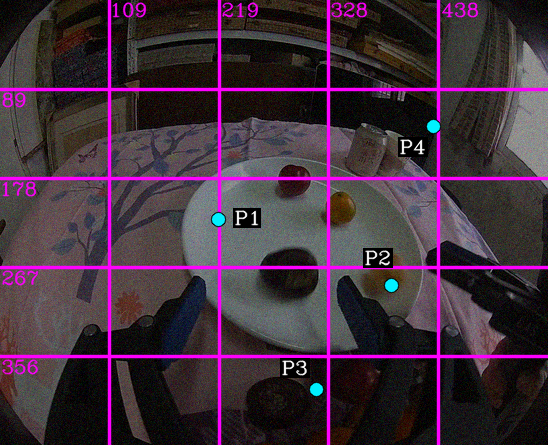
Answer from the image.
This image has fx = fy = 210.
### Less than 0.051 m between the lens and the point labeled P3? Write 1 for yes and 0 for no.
0

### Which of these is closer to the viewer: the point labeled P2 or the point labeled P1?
the point labeled P2

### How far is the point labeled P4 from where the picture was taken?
1.009 m

